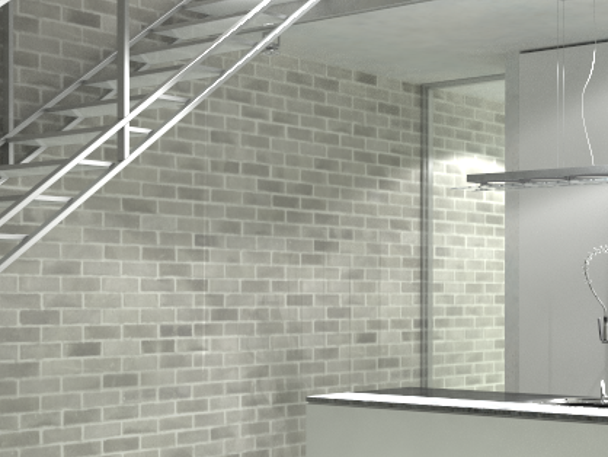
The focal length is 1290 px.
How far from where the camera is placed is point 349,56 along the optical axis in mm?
8205

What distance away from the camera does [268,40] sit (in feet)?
21.8

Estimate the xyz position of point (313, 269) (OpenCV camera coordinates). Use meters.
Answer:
(0.06, 0.27, 8.29)

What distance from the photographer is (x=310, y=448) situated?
6479 mm

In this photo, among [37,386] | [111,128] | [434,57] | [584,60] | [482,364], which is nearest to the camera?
[111,128]

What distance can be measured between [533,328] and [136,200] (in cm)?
254

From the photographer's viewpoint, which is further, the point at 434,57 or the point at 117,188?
the point at 434,57

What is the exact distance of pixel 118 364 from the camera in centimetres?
702

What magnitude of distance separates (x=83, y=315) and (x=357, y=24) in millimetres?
2198

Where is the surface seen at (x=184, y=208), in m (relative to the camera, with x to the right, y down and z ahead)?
(-0.69, -0.11, 7.44)

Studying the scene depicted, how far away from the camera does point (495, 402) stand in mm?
6122

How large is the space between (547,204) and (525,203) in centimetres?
15

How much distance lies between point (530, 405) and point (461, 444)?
375 millimetres

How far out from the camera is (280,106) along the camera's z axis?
8105mm

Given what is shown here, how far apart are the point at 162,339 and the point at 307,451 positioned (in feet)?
4.06

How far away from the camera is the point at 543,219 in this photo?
7827 mm

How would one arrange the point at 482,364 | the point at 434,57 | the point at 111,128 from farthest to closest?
1. the point at 482,364
2. the point at 434,57
3. the point at 111,128

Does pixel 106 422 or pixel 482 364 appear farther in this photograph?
pixel 482 364

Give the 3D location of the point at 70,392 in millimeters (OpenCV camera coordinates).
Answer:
(-1225, 860, 6766)

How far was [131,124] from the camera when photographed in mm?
7166

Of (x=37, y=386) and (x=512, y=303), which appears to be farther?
(x=512, y=303)

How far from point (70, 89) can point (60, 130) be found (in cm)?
22

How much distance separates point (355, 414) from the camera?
20.7 ft
